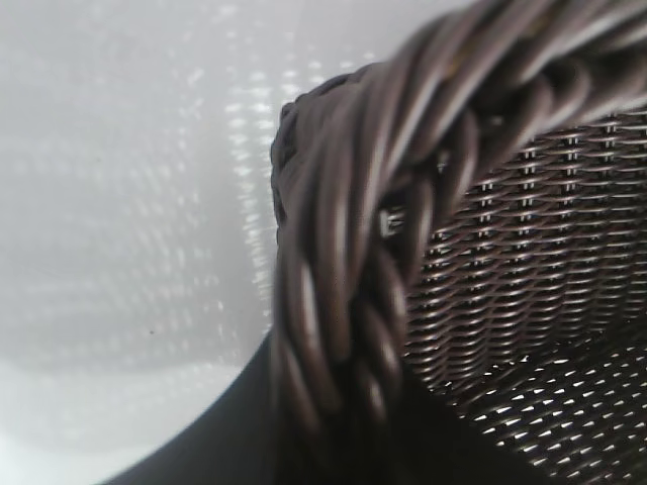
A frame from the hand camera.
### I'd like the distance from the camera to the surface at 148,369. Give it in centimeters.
20 cm

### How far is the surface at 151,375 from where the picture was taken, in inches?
8 in

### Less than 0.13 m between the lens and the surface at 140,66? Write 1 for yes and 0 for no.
0

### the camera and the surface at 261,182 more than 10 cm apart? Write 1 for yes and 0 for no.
1

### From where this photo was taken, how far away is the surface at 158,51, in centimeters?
18 cm

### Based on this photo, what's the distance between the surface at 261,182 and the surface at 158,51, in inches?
2 in

